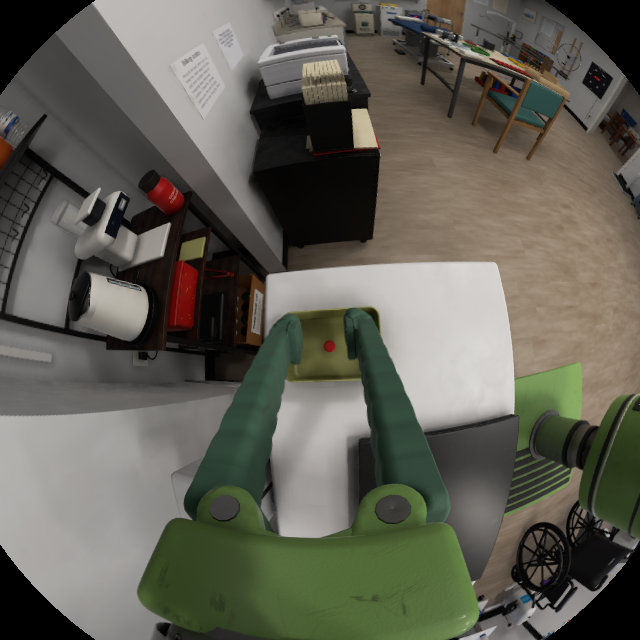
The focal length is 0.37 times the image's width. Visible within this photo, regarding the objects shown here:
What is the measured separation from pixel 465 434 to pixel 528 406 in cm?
67.4

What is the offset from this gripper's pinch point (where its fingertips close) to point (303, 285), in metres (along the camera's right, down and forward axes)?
(-0.025, -0.059, 0.082)

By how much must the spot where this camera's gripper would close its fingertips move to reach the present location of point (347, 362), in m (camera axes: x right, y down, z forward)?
(0.031, 0.040, 0.052)

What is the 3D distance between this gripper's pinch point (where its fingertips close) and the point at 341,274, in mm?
109

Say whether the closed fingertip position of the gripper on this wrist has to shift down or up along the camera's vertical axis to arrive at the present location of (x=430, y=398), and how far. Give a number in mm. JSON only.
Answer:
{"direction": "down", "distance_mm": 87}

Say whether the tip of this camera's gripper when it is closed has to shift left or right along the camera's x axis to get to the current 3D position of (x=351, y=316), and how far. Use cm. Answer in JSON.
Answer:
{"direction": "right", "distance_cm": 2.6}

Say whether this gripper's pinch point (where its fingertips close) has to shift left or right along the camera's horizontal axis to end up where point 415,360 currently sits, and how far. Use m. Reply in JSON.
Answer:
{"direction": "right", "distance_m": 0.116}

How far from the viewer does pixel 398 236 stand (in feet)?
4.232

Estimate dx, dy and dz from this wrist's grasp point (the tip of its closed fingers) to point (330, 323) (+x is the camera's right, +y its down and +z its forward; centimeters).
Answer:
(1.0, -0.8, 6.5)

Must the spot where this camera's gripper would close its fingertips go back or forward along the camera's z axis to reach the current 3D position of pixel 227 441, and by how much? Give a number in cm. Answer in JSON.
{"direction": "back", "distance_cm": 15.5}

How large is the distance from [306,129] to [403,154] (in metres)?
1.095

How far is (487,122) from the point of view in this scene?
4.617 feet

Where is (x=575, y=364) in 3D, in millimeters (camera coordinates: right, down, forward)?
(1046, 182, 540)

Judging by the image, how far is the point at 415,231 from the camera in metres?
1.281

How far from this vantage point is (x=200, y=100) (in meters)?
0.402

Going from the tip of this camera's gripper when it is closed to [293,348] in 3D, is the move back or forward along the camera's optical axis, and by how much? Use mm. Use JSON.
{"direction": "back", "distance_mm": 32}

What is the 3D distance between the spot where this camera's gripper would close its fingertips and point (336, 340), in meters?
0.064

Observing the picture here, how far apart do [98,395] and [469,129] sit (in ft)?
9.738

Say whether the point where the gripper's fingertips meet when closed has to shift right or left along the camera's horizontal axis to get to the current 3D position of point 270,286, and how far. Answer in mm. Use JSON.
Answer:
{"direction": "left", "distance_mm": 72}

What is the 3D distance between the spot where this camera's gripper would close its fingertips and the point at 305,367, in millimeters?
79
